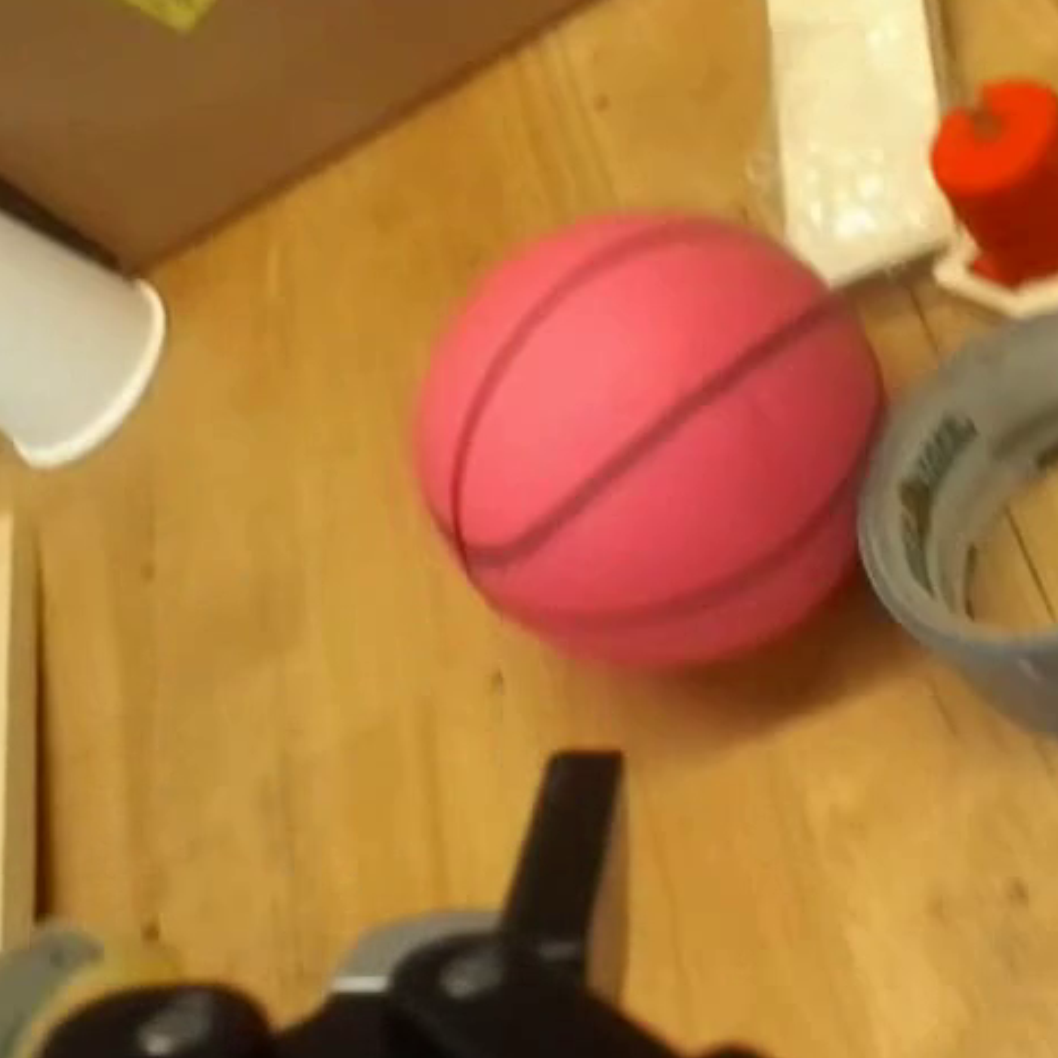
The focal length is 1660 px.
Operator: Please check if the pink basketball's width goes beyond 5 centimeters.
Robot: Yep
